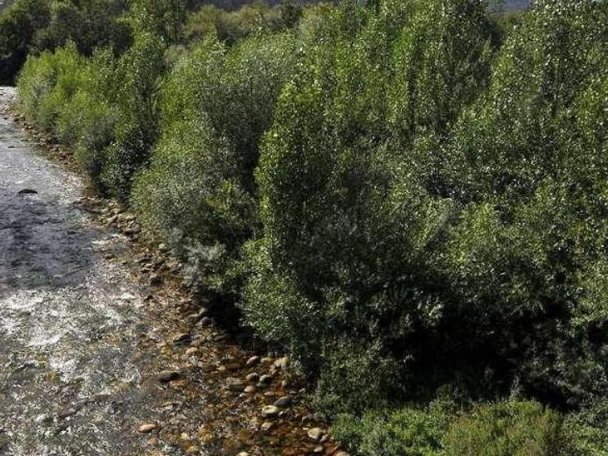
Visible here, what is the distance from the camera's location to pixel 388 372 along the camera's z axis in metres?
13.1

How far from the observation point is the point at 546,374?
1243cm

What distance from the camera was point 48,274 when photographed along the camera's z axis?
20627mm

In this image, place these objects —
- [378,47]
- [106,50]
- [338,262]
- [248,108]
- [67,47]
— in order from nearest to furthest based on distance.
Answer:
[338,262] → [248,108] → [378,47] → [106,50] → [67,47]

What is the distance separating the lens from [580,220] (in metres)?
13.4

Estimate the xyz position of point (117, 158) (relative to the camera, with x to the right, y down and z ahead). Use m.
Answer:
(-7.93, -2.97, 27.83)

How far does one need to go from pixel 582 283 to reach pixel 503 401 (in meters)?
2.79

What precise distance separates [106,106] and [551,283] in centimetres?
2497

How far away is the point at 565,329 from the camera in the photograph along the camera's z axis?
12.6m

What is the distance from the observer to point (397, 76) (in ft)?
72.1

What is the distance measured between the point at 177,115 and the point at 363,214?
12.4 m

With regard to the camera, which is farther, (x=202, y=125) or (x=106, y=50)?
(x=106, y=50)

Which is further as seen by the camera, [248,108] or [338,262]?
[248,108]

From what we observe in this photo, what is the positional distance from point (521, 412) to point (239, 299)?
857cm

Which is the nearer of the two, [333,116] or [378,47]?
[333,116]

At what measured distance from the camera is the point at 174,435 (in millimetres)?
13108

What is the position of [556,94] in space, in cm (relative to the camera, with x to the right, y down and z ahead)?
(687, -364, 1676)

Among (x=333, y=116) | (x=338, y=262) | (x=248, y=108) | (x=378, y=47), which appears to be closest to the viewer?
(x=338, y=262)

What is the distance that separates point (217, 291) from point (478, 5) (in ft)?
46.1

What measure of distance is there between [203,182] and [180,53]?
24.7 metres

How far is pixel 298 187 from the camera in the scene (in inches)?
571

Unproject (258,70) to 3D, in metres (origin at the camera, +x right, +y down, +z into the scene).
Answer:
(-1.44, -5.05, 20.47)

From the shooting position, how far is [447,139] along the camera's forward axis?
63.2 feet
